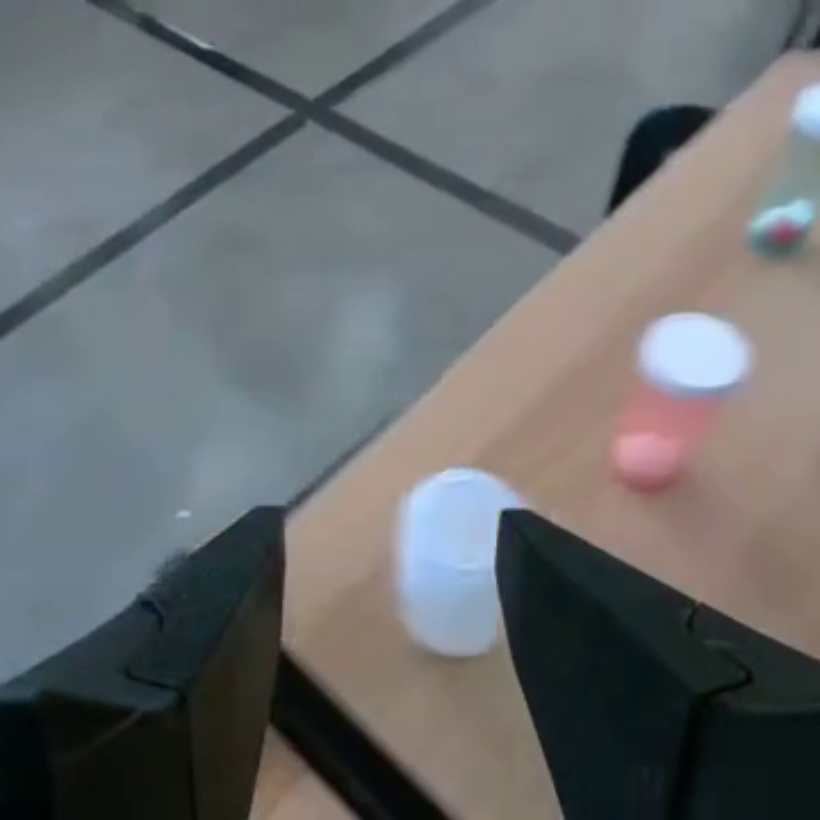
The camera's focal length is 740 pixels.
What is the distance that the fingertips are from the pink-red medicine bottle at 693,351? Reply in plain English.

The fingertips are 130 mm from the pink-red medicine bottle at 693,351.

